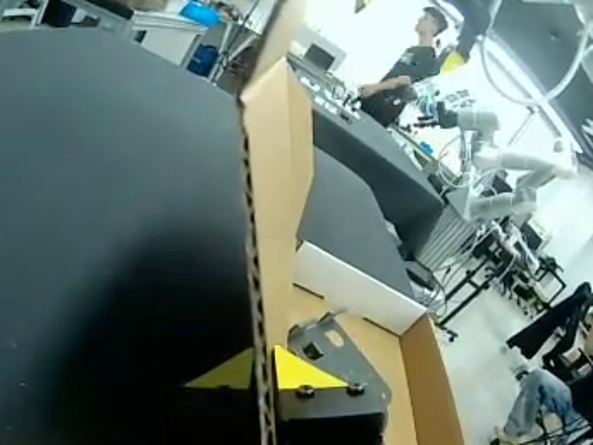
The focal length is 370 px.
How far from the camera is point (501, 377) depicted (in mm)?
2310

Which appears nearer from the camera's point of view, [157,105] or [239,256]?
[239,256]

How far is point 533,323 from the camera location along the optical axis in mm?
2635

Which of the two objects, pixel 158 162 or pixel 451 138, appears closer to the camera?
pixel 158 162

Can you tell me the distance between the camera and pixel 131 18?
3.428ft

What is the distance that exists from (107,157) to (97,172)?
0.031 m

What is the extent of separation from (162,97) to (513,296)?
17.628 ft

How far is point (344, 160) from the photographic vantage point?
121.2cm

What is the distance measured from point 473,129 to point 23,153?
1.504 metres

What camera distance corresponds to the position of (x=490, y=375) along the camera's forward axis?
2235mm

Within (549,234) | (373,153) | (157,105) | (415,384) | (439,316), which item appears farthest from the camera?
(549,234)

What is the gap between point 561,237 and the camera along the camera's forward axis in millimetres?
4586

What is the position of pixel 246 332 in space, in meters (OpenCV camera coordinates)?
(-0.033, 0.074, 0.234)

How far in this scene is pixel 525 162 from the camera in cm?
127.4

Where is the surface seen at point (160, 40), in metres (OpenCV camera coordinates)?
(-1.325, -1.846, 3.124)

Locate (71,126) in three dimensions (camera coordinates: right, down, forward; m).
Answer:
(-0.214, -0.094, 0.290)

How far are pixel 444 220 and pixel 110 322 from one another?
2040 mm

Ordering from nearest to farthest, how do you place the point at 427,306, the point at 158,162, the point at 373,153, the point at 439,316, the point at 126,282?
1. the point at 126,282
2. the point at 158,162
3. the point at 373,153
4. the point at 427,306
5. the point at 439,316

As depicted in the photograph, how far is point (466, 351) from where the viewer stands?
90.12 inches

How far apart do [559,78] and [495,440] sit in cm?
491.0

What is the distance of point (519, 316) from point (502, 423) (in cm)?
273.9

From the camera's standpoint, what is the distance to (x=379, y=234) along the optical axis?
0.549 metres

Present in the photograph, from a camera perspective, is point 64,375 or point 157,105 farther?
point 157,105
